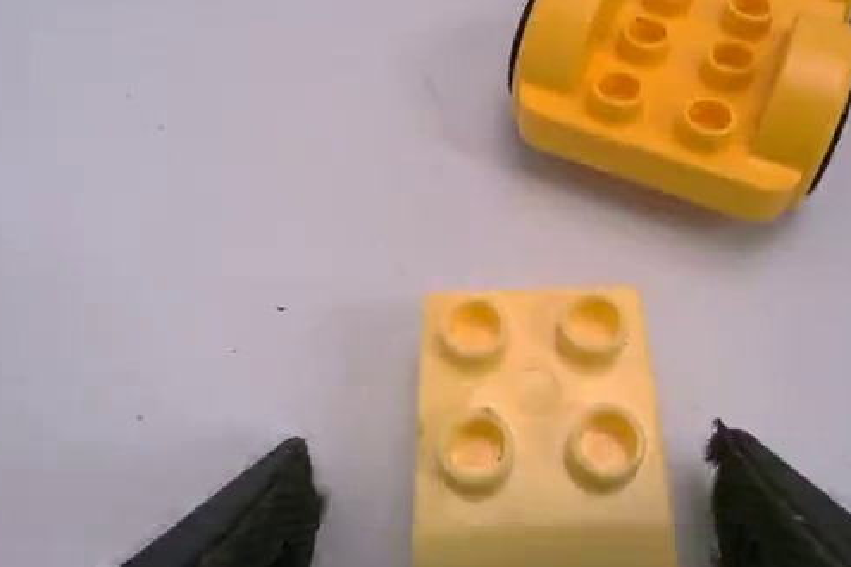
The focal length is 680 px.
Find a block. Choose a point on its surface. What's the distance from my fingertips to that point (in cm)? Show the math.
Where the fingertips would meet: at (516, 471), depth ~ 9.5 cm
Block: at (541, 483), depth ~ 8.4 cm
Ahead = object depth - fingertip depth = 8.4 - 9.5 = -1.1 cm
Right of the fingertips ~ 0.3 cm
Down from the fingertips ~ -0.2 cm
Total distance = sqrt(ahead**2 + right**2 + down**2) = sqrt((-1.1)**2 + 0.3**2 + (-0.2)**2) = 1.2 cm
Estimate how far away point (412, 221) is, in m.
0.130
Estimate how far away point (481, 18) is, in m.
0.164
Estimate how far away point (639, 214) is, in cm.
13.1
